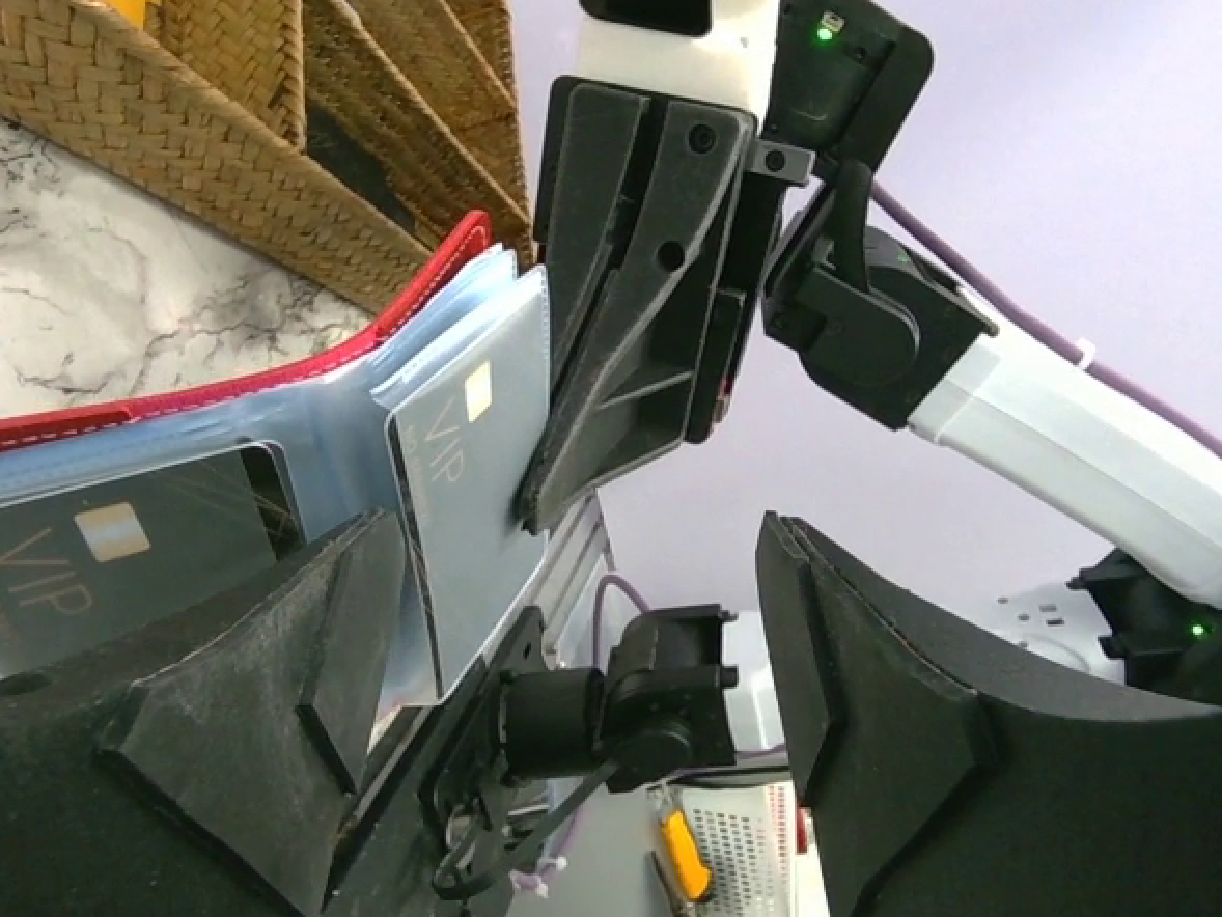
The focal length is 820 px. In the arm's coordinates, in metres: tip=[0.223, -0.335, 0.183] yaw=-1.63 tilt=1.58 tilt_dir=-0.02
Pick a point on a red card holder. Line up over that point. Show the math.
Red card holder: pixel (173, 422)
Going straight down, the gripper lands: left of the image
Error right in the image ≈ -0.044 m, ignoring height (the point only appears right of the landing spot because of the viewpoint)
Error up in the image ≈ 0.003 m
Image right, in the arm's axes = (cos(yaw), sin(yaw)) = (cos(-1.63), sin(-1.63)) = (-0.059, -0.998)
Image up, in the arm's axes = (-sin(yaw), cos(yaw)) = (0.998, -0.059)
Move = error right · image right + error up · image up = -0.044 · (-0.059, -0.998) + 0.003 · (0.998, -0.059) = (0.006, 0.044) m
Goal = tip + move = (0.223, -0.335) + (0.006, 0.044) = (0.229, -0.291) m
Distance to move = √(0.006² + 0.044²) = 0.044 m
Lined up to begin with (within 0.02 m)? 0.044 ≥ 0.02, so no
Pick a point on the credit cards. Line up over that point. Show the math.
Credit cards: pixel (465, 474)
Going straight down, the gripper lands: left of the image
Error right in the image ≈ 0.001 m
Error up in the image ≈ 0.021 m
Image right, in the arm's axes = (cos(yaw), sin(yaw)) = (cos(-1.63), sin(-1.63)) = (-0.059, -0.998)
Image up, in the arm's axes = (-sin(yaw), cos(yaw)) = (0.998, -0.059)
Move = error right · image right + error up · image up = 0.001 · (-0.059, -0.998) + 0.021 · (0.998, -0.059) = (0.021, -0.002) m
Goal = tip + move = (0.223, -0.335) + (0.021, -0.002) = (0.244, -0.337) m
Distance to move = √(0.021² + (-0.002)²) = 0.021 m
Lined up to begin with (within 0.02 m)? 0.021 ≥ 0.02, so no
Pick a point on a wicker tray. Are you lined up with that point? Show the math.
Wicker tray: pixel (193, 110)
Going straight down, the gripper lands: left of the image
Error right in the image ≈ -0.043 m, ignoring height (the point only appears right of the landing spot because of the viewpoint)
Error up in the image ≈ 0.150 m
Image right, in the arm's axes = (cos(yaw), sin(yaw)) = (cos(-1.63), sin(-1.63)) = (-0.059, -0.998)
Image up, in the arm's axes = (-sin(yaw), cos(yaw)) = (0.998, -0.059)
Move = error right · image right + error up · image up = -0.043 · (-0.059, -0.998) + 0.150 · (0.998, -0.059) = (0.152, 0.034) m
Goal = tip + move = (0.223, -0.335) + (0.152, 0.034) = (0.375, -0.301) m
Distance to move = √(0.152² + 0.034²) = 0.156 m
Lined up (within 0.02 m)? 0.156 ≥ 0.02, so no
